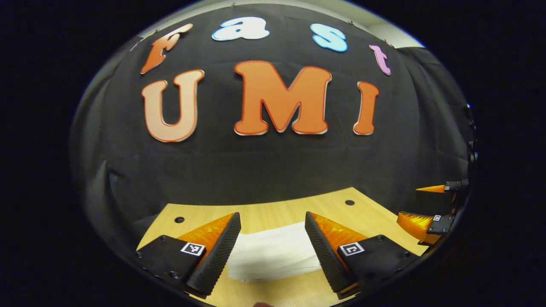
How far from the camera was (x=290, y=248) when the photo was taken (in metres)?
0.255

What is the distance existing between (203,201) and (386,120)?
89.2 centimetres

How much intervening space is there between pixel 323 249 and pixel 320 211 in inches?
15.02

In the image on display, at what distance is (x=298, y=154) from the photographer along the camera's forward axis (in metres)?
0.468

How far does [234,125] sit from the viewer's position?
39.1cm

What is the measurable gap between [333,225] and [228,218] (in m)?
0.105

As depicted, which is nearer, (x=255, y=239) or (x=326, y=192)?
(x=255, y=239)

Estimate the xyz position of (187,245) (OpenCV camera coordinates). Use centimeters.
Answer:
(-6.2, 7.4, 6.4)

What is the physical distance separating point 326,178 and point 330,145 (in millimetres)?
161

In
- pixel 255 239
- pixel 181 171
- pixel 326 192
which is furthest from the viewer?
pixel 326 192

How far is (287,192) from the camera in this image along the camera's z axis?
51.8cm

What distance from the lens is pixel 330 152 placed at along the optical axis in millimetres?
486

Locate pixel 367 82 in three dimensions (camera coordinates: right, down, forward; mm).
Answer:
(383, -340, 373)

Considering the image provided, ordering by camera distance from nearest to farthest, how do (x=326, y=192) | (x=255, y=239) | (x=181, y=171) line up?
(x=255, y=239), (x=181, y=171), (x=326, y=192)

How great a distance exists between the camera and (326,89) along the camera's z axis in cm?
37.5

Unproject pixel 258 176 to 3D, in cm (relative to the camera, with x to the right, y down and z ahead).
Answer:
(-5.0, 8.3, 47.5)

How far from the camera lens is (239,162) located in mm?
444

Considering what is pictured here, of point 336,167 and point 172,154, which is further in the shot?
point 336,167

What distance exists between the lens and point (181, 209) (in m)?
0.389

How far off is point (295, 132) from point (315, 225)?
0.364 meters

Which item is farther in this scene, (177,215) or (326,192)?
(326,192)

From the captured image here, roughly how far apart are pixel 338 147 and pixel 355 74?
1.127ft

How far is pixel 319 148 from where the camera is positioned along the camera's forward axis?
0.470m
